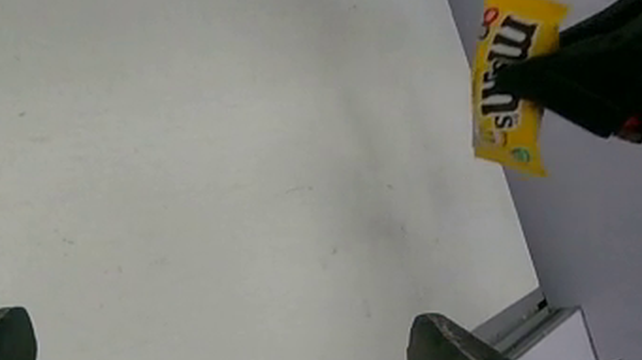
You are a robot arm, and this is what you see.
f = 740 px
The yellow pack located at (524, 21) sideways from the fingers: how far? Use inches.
right by 7.3 inches
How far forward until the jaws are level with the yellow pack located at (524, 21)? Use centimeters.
approximately 33.7 centimeters
